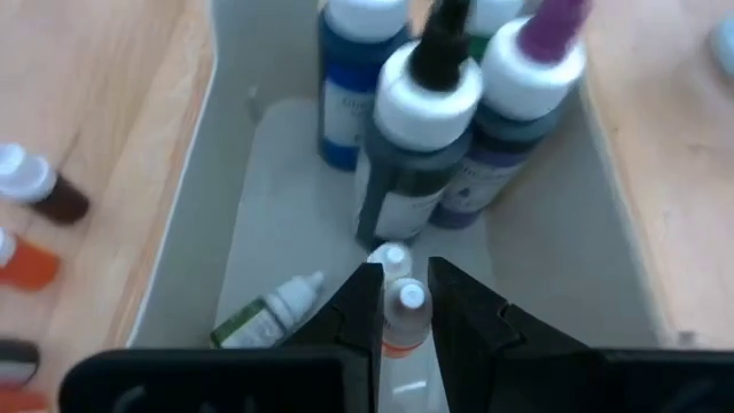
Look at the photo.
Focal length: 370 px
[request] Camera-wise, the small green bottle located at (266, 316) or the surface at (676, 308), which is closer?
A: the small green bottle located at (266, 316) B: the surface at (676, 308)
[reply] A
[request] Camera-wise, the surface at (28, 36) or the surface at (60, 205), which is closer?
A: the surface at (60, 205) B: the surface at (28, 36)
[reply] A
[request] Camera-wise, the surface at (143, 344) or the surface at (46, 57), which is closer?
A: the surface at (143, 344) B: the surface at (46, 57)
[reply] A
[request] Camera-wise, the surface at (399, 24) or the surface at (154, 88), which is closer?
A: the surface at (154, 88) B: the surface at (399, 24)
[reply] B
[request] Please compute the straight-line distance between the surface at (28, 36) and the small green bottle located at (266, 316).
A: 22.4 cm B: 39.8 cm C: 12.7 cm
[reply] A
